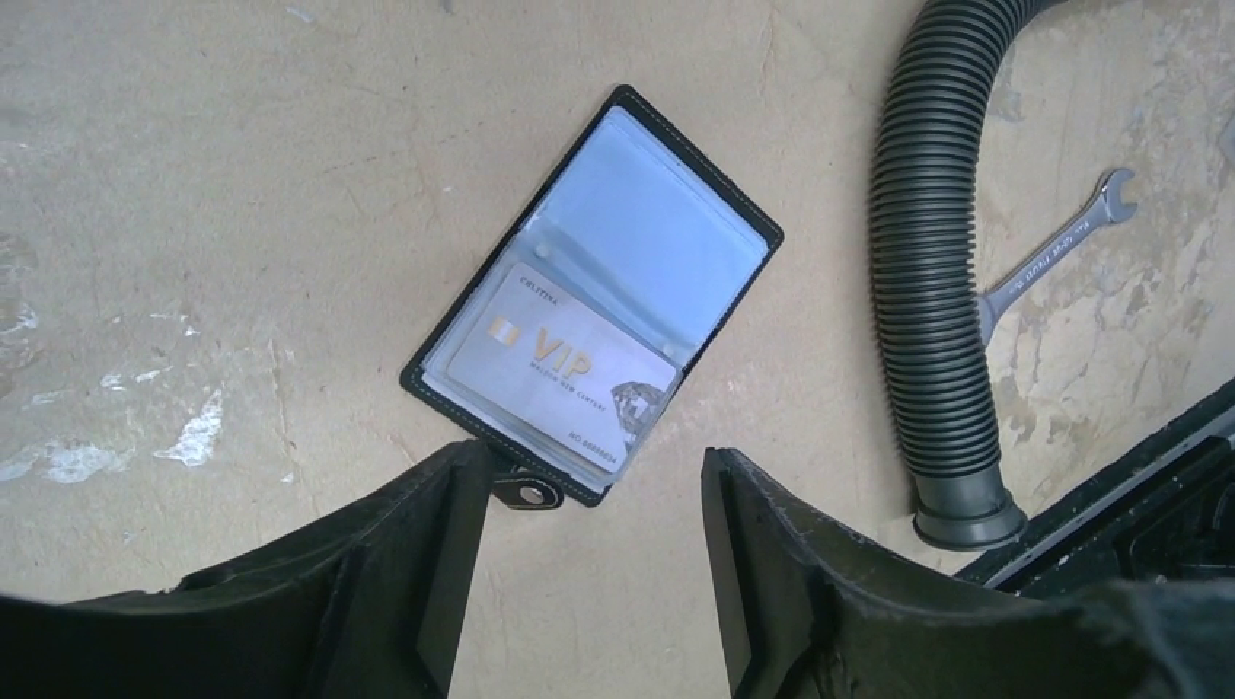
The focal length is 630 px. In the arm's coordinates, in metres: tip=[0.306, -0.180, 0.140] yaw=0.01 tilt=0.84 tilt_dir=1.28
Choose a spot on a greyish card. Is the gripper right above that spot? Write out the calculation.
Greyish card: at (551, 363)
Spot straight below the gripper: (516, 398)
Error right in the picture ≈ 0.014 m
Error up in the picture ≈ 0.015 m
Picture right, in the arm's axes = (cos(yaw), sin(yaw)) = (cos(0.01), sin(0.01)) = (1.000, 0.010)
Picture up, in the arm's axes = (-sin(yaw), cos(yaw)) = (-0.010, 1.000)
Move = error right × picture right + error up × picture up = 0.014 × (1.000, 0.010) + 0.015 × (-0.010, 1.000) = (0.014, 0.015) m
New position = tip + move = (0.306, -0.180) + (0.014, 0.015) = (0.320, -0.165) m
Length of the move = √(0.014² + 0.015²) = 0.021 m
Lined up (within 0.02 m)? 0.021 ≥ 0.02, so no
